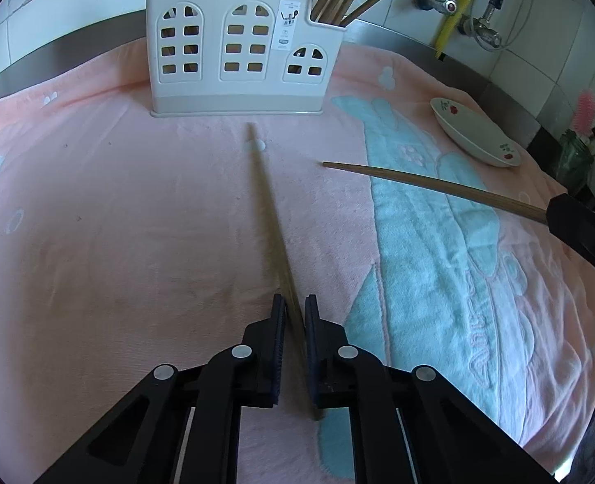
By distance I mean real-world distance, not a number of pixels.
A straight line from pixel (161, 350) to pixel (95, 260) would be 73 millimetres long.
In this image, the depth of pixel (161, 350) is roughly 104 millimetres.
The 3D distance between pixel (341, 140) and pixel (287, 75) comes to 86 millimetres.
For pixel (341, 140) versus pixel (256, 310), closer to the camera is pixel (256, 310).
